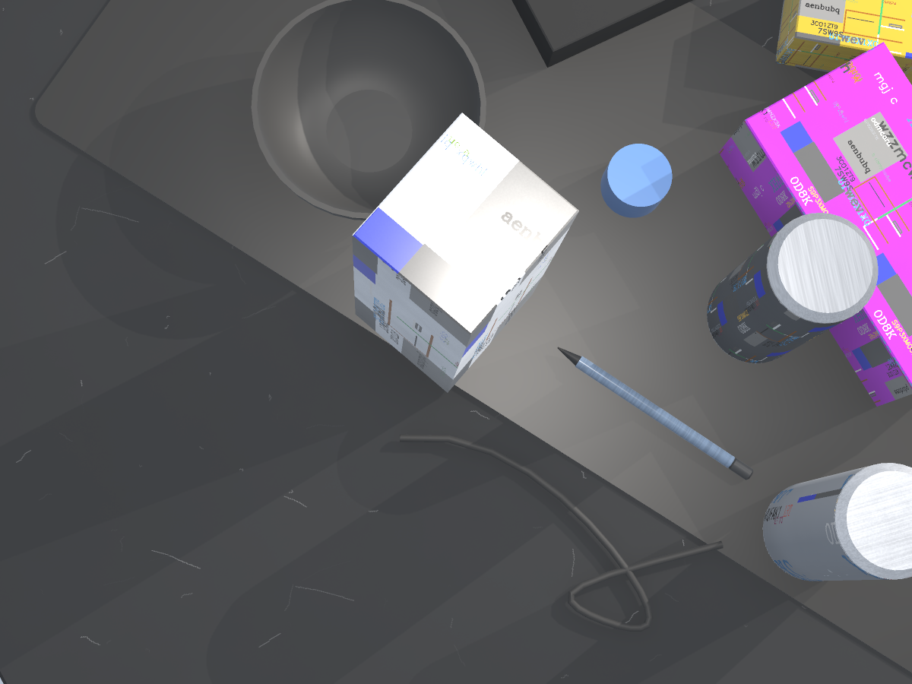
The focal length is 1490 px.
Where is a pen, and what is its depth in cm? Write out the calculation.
Location: (659, 415)
Endpoints: (558, 347), (750, 475)
Apparent span = √((750 − 558)² + (475 − 347)²) = 231 px
True span ≈ 12.5 cm
Distance from the camera = focal length × true span ÷ apparent span = 1490 × 12.5 ÷ 231 = 80.6 cm
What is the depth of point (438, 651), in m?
0.79
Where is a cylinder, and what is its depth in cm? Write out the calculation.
Location: (636, 180)
Endpoints: (613, 210), (658, 150)
Apparent span = √((658 − 613)² + (210 − 150)²) = 75 px
True span ≈ 4.0 cm
Distance from the camera = focal length × true span ÷ apparent span = 1490 × 4.0 ÷ 75 = 79.5 cm
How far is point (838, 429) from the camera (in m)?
0.82
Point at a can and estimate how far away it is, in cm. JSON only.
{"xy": [844, 526], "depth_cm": 67.6}
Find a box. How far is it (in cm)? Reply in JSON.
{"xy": [456, 251], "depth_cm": 63.3}
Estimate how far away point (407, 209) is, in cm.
63.4
